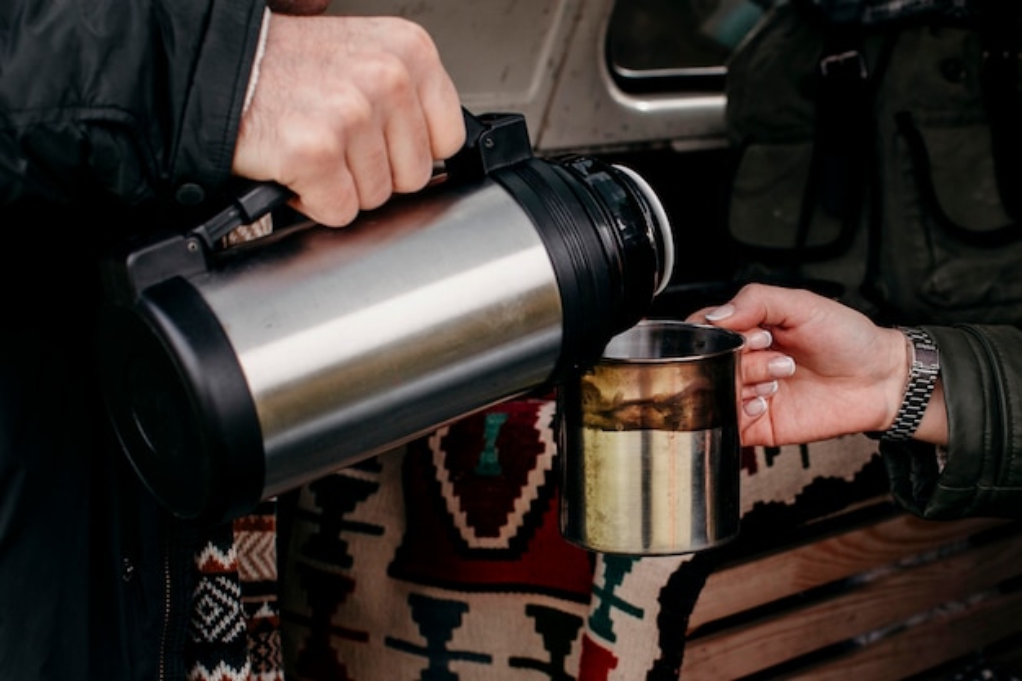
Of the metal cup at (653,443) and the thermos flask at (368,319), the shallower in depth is the thermos flask.
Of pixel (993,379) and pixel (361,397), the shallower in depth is pixel (361,397).
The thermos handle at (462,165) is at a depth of 75.2 centimeters.
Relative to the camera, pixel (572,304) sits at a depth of 73.5 centimeters.
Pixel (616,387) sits 79.9 centimeters from the camera.
